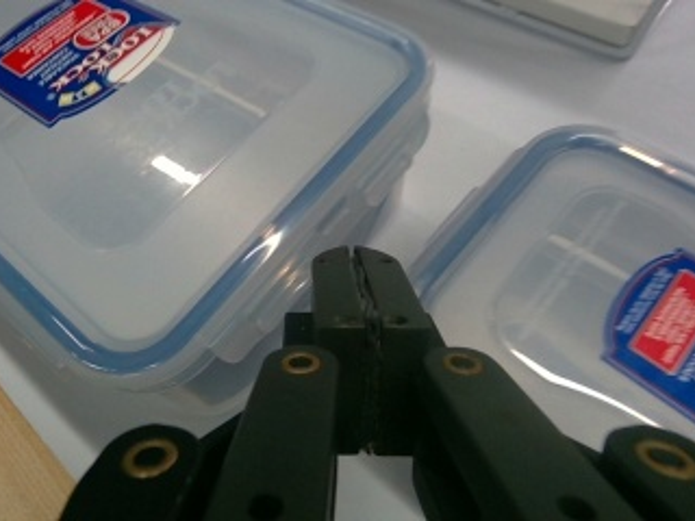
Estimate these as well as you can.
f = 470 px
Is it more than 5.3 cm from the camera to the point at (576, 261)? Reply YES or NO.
YES.
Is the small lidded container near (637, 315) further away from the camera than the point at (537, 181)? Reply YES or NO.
NO.
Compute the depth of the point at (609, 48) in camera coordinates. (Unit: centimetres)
Approx. 22.2 cm.
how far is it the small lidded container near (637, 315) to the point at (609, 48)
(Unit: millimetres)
Approx. 164 mm.
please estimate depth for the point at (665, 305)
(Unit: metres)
Approx. 0.112 m.
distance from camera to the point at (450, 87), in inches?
Approx. 8.7 in.
